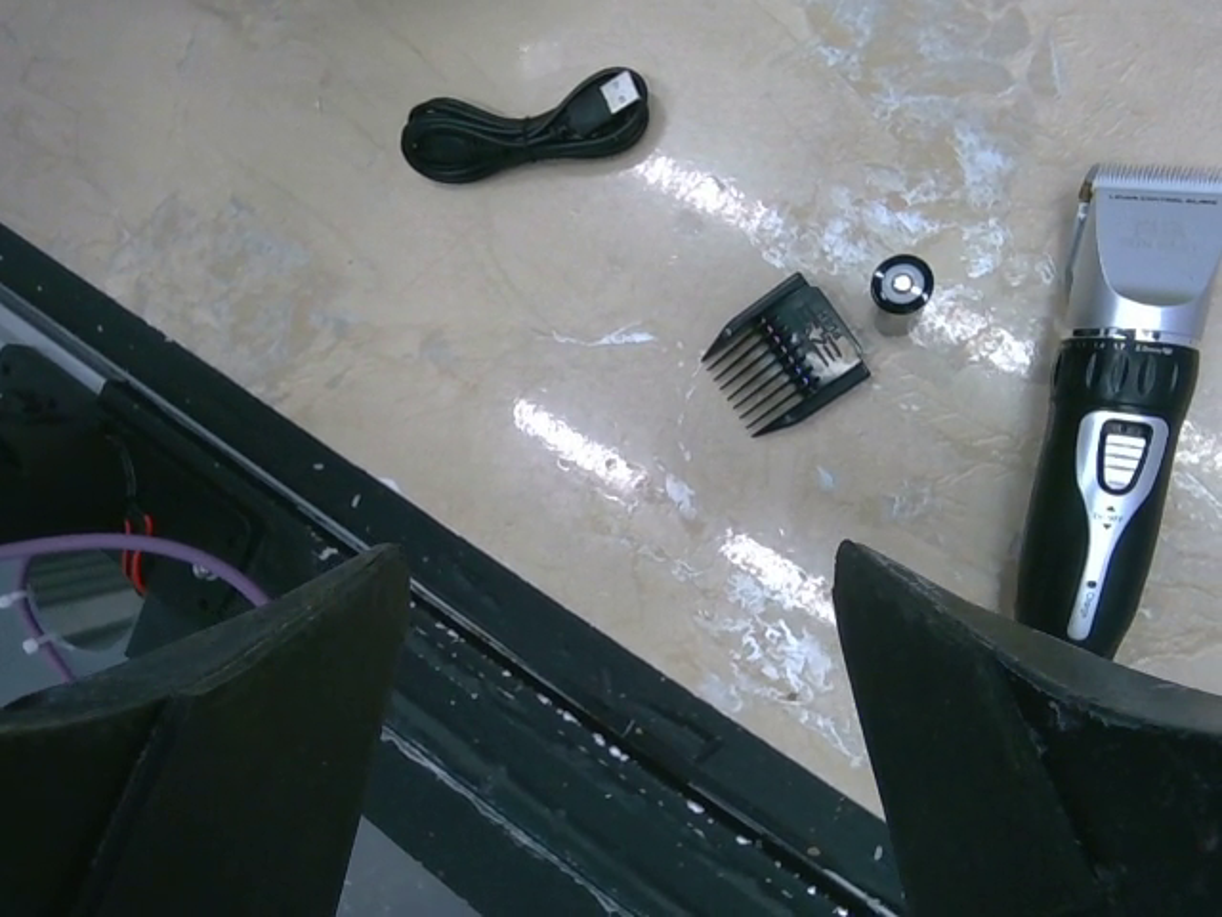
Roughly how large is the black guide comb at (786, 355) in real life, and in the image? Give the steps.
Actual size: about 5.3 cm
Endpoints: (728, 395), (840, 319)
Size in the image = sqrt((840 - 728)^2 + (395 - 319)^2) = 135 px
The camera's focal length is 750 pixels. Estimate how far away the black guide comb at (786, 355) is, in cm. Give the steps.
Depth = focal length * actual size / size in the image = 750 * 5.3 / 135 = 29.4 cm
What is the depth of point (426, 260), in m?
0.350
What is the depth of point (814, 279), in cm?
29.7
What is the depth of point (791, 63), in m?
0.294
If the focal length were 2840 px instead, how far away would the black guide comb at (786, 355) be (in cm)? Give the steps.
Depth = focal length * actual size / size in the image = 2840 * 5.3 / 135 = 111.5 cm
